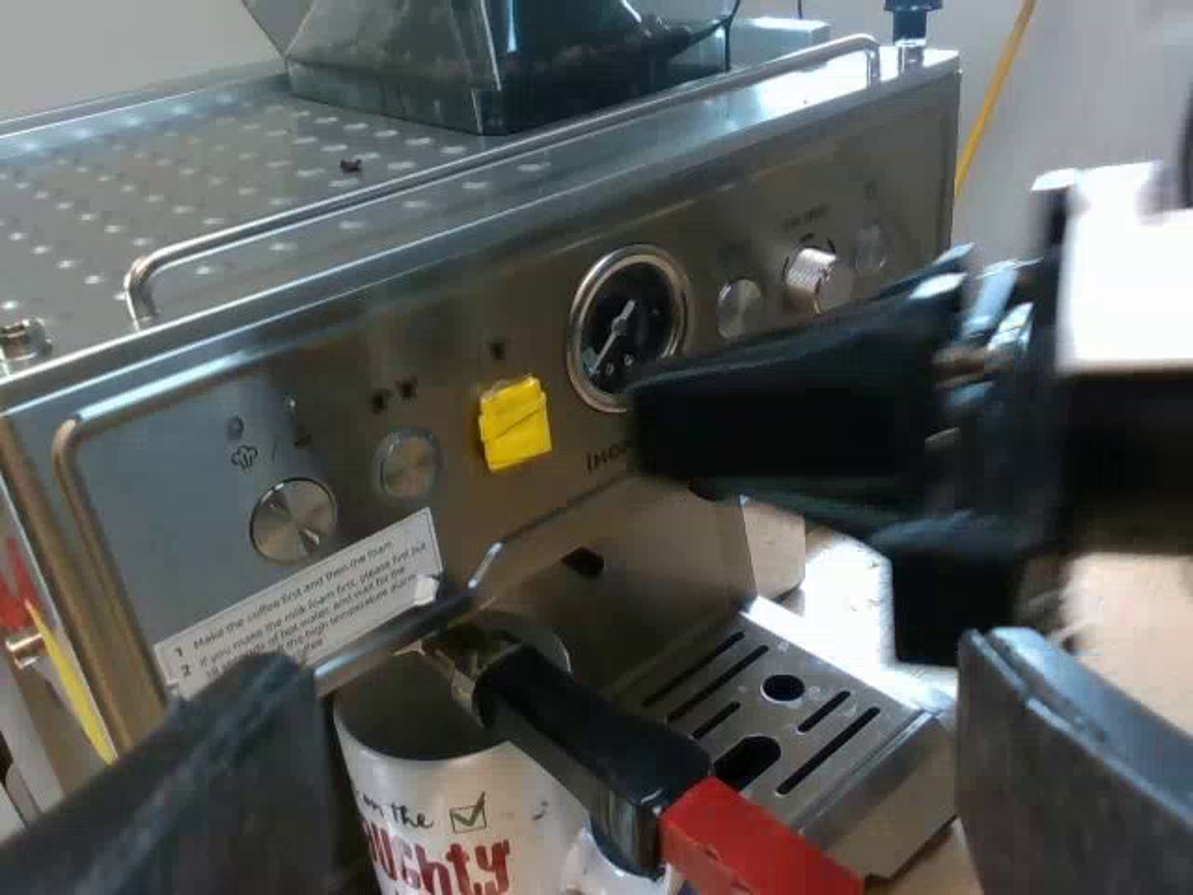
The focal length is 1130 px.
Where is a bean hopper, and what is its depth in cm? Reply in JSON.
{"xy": [466, 47], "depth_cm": 33.1}
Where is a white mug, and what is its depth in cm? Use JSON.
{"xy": [438, 830], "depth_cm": 36.4}
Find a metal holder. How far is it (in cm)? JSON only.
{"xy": [578, 733], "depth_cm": 28.7}
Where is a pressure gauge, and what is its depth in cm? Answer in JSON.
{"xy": [616, 336], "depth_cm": 30.1}
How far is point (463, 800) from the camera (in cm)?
35.8
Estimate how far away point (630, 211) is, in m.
0.288
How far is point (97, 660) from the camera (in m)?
0.227
